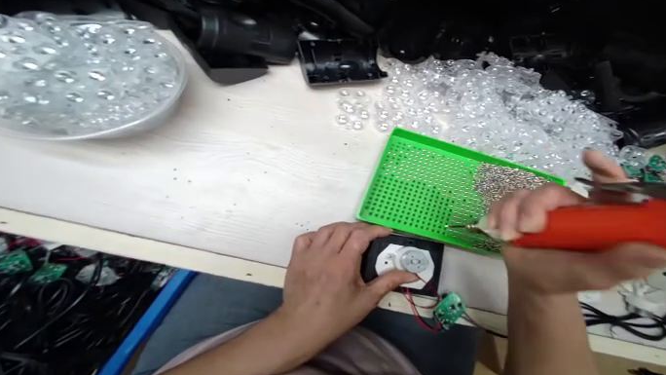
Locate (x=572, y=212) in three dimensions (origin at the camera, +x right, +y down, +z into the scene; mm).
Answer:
(149, 22, 182)

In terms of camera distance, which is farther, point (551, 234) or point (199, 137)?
point (199, 137)

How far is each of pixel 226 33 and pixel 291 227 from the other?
288 mm

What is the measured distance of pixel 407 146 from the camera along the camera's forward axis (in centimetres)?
38.2

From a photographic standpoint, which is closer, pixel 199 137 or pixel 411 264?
pixel 411 264

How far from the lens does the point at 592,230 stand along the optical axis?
16.8 centimetres

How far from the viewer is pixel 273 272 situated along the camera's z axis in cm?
35.4

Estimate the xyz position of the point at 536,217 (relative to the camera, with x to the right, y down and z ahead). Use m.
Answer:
(0.130, 0.026, 0.192)

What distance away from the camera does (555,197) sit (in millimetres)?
191

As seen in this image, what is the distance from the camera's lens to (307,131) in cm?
38.6

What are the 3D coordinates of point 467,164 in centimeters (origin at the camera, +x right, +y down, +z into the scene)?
(17.7, -3.7, 39.0)

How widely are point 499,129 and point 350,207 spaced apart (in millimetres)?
231

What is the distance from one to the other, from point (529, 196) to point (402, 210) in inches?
6.97

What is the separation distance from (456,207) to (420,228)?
0.06 m

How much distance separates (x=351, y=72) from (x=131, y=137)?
0.911 feet

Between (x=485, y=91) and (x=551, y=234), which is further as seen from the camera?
(x=485, y=91)

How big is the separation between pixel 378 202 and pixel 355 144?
98 mm

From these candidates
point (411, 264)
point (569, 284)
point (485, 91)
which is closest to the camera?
point (569, 284)

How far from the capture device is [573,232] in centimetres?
17.8

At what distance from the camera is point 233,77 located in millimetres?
363

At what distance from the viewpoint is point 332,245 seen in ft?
1.05

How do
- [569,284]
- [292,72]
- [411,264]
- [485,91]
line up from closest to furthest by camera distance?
[569,284], [411,264], [485,91], [292,72]

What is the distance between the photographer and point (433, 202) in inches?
14.80
